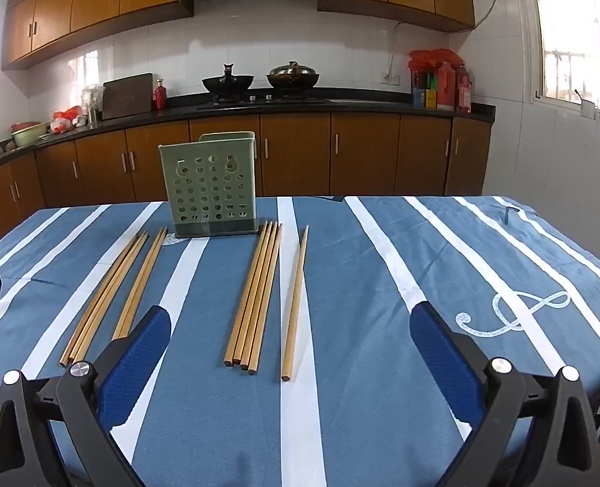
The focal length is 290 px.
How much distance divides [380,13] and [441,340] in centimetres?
222.3

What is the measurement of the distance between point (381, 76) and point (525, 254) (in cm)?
194.0

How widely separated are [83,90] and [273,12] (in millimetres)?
1494

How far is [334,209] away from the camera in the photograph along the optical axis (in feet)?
1.657

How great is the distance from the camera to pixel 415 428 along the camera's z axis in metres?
0.165

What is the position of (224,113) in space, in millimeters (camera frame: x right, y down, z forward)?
(-383, -660, 1328)

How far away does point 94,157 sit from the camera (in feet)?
4.258

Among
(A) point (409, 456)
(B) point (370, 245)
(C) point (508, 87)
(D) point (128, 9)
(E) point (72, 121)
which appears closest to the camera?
(A) point (409, 456)

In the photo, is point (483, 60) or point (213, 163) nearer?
point (213, 163)

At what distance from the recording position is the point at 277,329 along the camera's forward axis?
0.259 meters

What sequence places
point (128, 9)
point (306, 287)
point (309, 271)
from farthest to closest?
point (128, 9), point (309, 271), point (306, 287)

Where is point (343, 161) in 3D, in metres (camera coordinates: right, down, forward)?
(0.242, -0.456, 1.544)

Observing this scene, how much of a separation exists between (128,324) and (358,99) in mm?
2077

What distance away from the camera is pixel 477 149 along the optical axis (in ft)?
5.253

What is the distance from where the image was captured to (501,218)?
1.588 feet

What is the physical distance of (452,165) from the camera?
1.633m

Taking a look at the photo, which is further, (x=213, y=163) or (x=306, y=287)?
(x=213, y=163)

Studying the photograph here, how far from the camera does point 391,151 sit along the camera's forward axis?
1.549 metres

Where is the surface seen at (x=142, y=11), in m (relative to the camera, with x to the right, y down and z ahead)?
(-0.952, -1.387, 1.114)

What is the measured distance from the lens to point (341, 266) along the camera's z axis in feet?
1.148

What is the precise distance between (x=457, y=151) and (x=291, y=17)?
1.454 m

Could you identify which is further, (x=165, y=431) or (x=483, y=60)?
(x=483, y=60)

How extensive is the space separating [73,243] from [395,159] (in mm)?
1601
